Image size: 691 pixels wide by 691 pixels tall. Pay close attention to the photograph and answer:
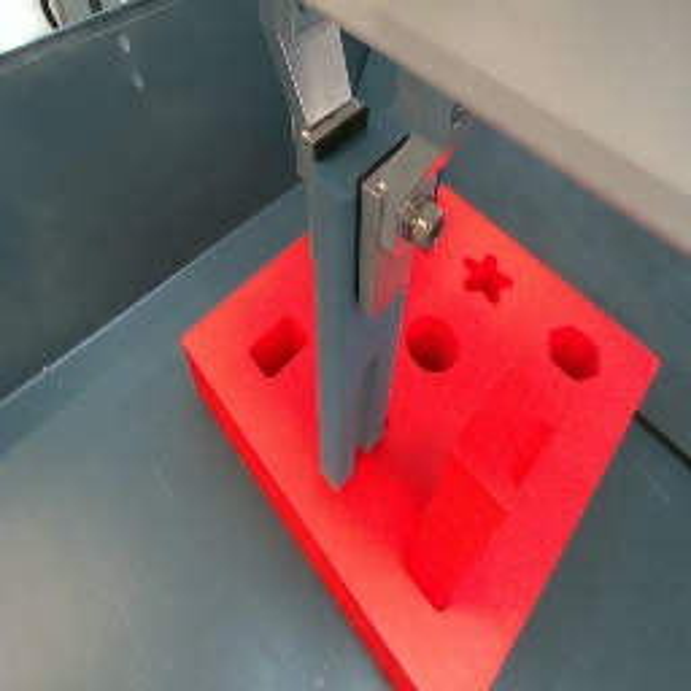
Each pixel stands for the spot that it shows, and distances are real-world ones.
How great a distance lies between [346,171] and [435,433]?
0.514 feet

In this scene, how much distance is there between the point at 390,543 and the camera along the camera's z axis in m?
0.221

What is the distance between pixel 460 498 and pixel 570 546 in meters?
0.178

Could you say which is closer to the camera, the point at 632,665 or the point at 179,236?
the point at 632,665

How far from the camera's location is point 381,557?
0.714ft

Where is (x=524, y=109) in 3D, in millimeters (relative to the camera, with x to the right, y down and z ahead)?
(31, -29, 68)

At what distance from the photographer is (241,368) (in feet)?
0.877

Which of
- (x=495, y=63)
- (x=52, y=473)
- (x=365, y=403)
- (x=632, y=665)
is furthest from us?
(x=52, y=473)

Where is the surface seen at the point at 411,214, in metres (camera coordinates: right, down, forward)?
(0.020, -0.027, 0.117)

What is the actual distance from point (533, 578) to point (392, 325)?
0.126m

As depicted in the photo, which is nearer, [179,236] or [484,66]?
[484,66]

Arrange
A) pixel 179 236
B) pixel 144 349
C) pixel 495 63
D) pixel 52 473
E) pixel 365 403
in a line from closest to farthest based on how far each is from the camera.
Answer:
1. pixel 495 63
2. pixel 365 403
3. pixel 52 473
4. pixel 144 349
5. pixel 179 236

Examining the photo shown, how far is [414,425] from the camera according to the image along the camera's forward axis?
0.829 ft

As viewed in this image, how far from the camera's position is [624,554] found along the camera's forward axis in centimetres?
27.1

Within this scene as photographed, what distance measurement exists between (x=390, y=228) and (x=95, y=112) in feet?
0.875

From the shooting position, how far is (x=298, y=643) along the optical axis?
243mm

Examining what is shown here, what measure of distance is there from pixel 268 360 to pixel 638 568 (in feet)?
0.860

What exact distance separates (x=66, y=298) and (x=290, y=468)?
0.687 ft

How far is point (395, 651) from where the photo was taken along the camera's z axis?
19.8 centimetres

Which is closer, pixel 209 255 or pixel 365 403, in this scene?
pixel 365 403

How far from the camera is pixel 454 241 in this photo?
0.326 m

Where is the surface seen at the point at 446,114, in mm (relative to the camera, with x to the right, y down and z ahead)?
(27, -43, 103)

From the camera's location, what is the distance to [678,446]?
11.72 inches
